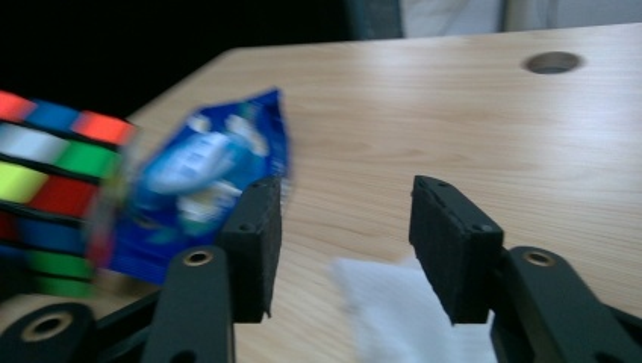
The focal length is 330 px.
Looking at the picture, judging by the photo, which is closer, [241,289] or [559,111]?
[241,289]

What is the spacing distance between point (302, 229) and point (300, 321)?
7.4cm

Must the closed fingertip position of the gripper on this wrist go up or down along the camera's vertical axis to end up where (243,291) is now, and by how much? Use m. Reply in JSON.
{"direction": "down", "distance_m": 0.018}

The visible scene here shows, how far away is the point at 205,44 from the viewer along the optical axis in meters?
1.31

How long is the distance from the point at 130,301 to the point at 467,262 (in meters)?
0.26

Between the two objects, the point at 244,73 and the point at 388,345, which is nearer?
the point at 388,345

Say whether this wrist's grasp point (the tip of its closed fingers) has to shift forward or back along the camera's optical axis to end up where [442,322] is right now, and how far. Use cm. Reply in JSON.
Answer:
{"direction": "forward", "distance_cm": 5.9}

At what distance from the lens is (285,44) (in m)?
1.49

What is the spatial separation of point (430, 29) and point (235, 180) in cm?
219.1

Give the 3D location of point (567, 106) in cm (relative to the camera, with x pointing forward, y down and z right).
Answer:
(27.7, -6.3, 21.0)

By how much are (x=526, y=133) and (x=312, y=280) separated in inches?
8.15

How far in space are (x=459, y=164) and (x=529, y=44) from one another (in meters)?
0.22

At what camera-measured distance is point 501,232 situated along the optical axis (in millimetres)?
68

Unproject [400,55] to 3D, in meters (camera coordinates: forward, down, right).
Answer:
(0.437, -0.168, 0.107)

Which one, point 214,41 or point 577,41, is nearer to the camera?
point 577,41

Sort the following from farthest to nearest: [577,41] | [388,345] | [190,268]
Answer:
[577,41] > [388,345] > [190,268]

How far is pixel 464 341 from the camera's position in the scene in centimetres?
16.1

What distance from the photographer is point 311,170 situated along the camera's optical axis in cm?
30.6

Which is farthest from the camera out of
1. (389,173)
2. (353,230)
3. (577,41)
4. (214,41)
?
(214,41)

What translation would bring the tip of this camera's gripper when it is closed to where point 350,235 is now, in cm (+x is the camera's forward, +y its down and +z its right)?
(12.5, 3.2, 1.3)

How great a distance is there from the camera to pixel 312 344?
186 mm

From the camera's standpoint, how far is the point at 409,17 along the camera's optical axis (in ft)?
7.72

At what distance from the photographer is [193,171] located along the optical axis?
27.0 centimetres

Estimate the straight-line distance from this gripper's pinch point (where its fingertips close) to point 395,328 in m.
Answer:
0.10

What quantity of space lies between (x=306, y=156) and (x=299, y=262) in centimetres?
12.3

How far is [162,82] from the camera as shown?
3.880ft

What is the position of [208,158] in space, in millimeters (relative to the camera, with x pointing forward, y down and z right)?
(281, -20, -95)
